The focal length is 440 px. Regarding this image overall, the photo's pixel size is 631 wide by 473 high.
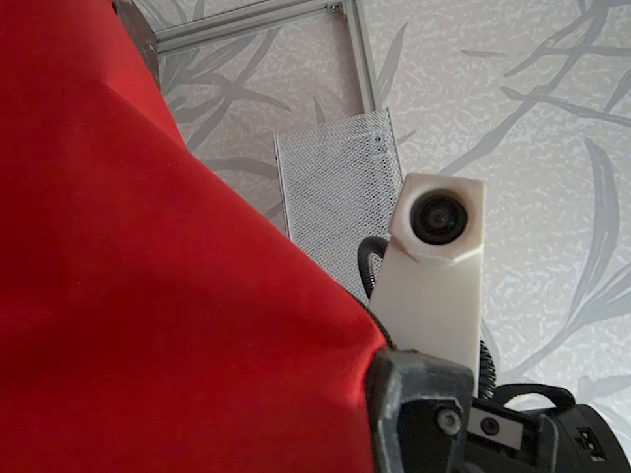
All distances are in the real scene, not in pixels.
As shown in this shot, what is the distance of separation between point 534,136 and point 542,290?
23.5cm

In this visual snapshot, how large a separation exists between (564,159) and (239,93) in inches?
21.89

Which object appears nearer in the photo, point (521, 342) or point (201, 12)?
point (521, 342)

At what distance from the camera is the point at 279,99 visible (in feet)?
2.708

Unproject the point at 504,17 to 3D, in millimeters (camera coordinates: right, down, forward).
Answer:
(313, -351, 829)

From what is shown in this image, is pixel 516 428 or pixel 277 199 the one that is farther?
pixel 277 199

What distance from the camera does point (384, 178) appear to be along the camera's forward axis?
760 mm

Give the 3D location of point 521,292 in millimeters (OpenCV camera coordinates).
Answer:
(311, 82, 760)

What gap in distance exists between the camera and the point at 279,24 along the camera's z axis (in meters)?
0.843

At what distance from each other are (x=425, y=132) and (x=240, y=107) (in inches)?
13.17

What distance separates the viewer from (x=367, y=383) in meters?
0.102

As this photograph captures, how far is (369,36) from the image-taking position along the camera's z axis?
0.835 meters

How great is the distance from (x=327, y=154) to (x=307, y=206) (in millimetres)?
91

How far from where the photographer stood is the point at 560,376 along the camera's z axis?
2.428 feet

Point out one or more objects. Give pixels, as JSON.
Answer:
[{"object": "fabric", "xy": [16, 254]}]

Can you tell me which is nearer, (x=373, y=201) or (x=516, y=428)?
(x=516, y=428)

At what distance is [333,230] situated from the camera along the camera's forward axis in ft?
2.529

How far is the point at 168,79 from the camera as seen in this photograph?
837mm
